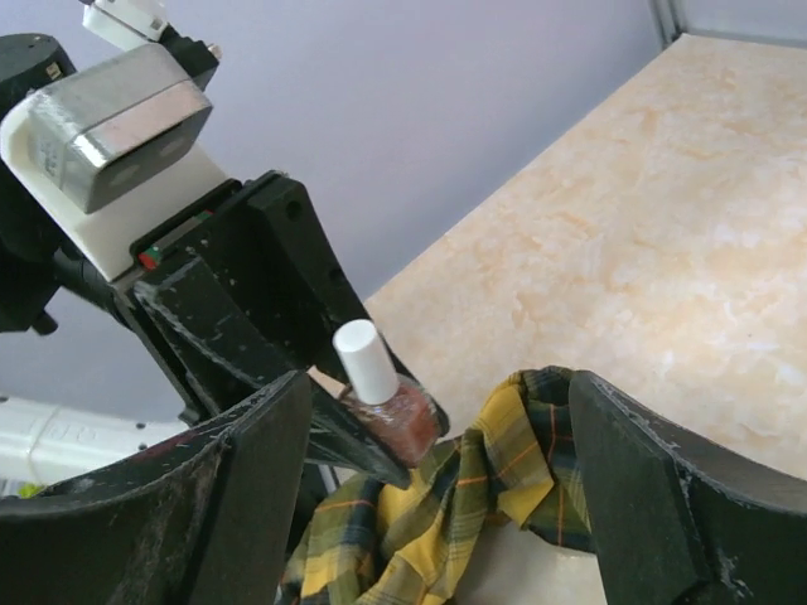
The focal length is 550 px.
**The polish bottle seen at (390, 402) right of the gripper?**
No.

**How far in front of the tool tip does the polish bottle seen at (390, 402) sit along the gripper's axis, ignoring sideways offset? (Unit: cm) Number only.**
2.6

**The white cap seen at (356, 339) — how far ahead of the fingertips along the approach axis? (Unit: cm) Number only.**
3.6

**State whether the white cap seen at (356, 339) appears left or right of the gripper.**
left

